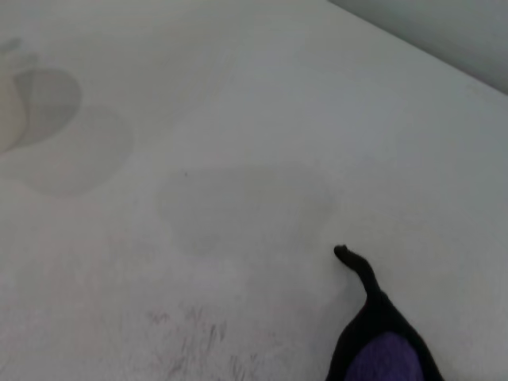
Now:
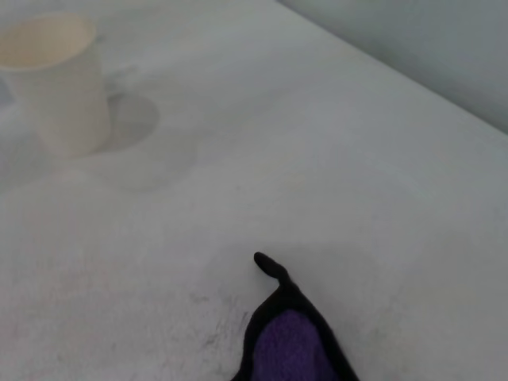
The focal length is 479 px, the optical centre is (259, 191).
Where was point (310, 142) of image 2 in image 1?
[261, 110]
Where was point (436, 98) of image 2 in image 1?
[392, 42]
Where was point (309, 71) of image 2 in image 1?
[250, 21]
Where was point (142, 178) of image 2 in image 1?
[72, 175]
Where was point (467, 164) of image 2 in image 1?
[433, 120]
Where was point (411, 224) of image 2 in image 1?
[381, 197]
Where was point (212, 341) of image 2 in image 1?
[179, 366]
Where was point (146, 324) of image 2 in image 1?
[101, 356]
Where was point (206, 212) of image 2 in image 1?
[154, 209]
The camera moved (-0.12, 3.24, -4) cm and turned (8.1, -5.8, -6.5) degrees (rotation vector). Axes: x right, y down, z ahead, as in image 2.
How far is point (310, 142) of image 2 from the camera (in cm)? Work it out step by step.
Same point in image 1: (261, 110)
Lens distortion: small
With the camera's turn undone = (261, 110) rotated by (-8.1, 5.8, 6.5) degrees = (315, 182)
Disparity in y = 182 - 142 = 40 px
Pixels from centre = 182 - 191 = -9 px
Depth = (focal length * move down - pixels from centre * move ahead) / disparity = (479 * 3.24 - (-9) * (-4)) / 40 = (1551.96 - 36) / 40 = 1515.96 / 40 = 37.9 cm
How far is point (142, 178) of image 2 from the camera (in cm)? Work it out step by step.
Same point in image 1: (72, 175)
Lens distortion: small
With the camera's turn undone = (72, 175) rotated by (-8.1, 5.8, 6.5) degrees = (125, 224)
Disparity in y = 224 - 178 = 46 px
Pixels from centre = 224 - 191 = 33 px
Depth = (focal length * move down - pixels from centre * move ahead) / disparity = (479 * 3.24 - 33 * (-4)) / 46 = (1551.96 - (-132)) / 46 = 1683.96 / 46 = 36.6 cm
